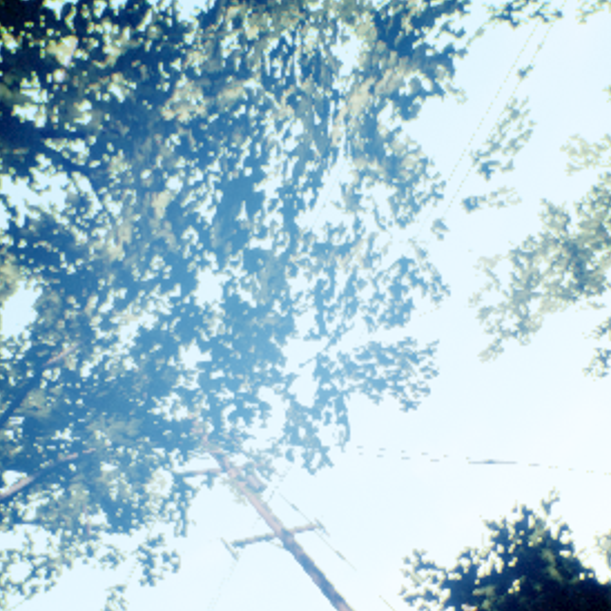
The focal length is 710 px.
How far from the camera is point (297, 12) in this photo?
917 cm

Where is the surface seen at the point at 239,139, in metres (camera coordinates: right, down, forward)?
(-0.80, -1.92, 9.12)

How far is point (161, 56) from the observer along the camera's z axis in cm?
315

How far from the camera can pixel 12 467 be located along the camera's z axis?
9102 millimetres

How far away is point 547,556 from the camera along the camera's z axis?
8265 mm

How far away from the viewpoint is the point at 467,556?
8.76 meters

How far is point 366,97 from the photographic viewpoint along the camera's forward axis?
16.4ft

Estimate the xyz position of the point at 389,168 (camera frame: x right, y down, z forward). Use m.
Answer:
(1.17, -1.80, 10.31)

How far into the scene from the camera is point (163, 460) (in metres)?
7.73

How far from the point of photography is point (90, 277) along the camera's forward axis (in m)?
4.50

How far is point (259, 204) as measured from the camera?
553 centimetres

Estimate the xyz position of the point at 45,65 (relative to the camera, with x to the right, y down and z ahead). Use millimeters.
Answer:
(-1090, -968, 3208)
